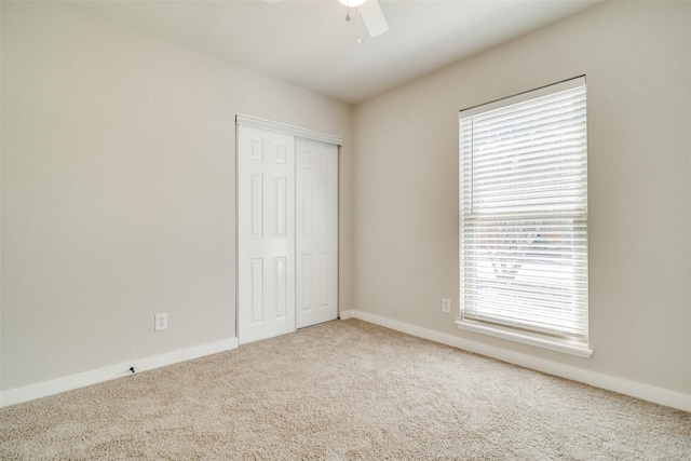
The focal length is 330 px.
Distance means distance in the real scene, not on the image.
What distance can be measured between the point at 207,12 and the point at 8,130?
1432 millimetres

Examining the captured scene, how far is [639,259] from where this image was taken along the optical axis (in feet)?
6.69

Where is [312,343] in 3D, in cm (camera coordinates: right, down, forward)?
(-31, 105, 306)

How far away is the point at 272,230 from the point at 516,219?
2.18 metres

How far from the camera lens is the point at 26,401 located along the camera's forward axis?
2023 mm

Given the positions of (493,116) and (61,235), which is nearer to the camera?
(61,235)

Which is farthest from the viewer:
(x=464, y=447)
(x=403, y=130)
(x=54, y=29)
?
(x=403, y=130)

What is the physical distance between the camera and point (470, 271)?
2.91 metres

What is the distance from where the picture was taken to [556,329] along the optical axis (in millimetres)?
2365

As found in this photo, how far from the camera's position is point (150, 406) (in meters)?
1.97

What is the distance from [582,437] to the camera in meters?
1.67

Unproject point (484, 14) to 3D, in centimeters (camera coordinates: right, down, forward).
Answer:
(95, -148, 225)

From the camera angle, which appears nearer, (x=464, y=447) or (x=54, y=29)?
(x=464, y=447)

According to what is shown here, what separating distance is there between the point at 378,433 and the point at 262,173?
2401 mm

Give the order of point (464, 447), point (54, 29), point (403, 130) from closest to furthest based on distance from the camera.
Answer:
point (464, 447) → point (54, 29) → point (403, 130)

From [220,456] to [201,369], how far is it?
1.09 meters

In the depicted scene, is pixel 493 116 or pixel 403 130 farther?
pixel 403 130

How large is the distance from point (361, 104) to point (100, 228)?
9.50 ft

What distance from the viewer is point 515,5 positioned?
217cm

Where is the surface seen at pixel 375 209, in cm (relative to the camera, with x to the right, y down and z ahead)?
(34, -23, 376)

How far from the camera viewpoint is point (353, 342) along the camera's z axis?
3090 mm

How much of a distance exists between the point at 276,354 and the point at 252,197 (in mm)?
1442

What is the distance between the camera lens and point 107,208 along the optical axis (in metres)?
2.34
